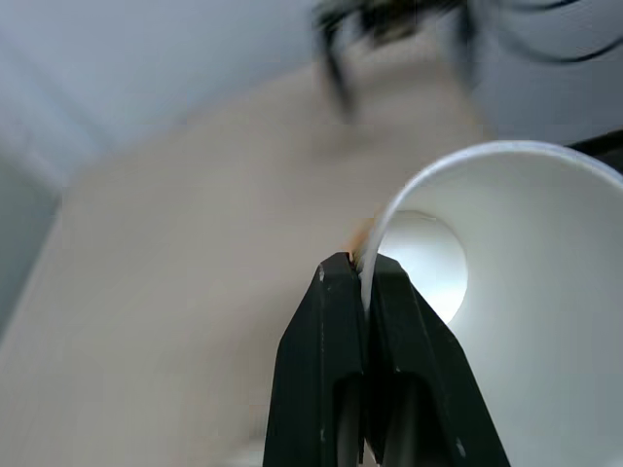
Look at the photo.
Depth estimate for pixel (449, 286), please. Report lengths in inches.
5.7 in.

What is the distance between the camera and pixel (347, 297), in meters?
0.069 m.

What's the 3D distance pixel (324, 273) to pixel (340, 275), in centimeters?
0.3 cm.

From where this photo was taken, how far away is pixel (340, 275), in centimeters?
7.4 cm.

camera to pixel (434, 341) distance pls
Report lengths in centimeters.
6.3 cm.

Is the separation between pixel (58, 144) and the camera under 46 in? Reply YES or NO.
YES.

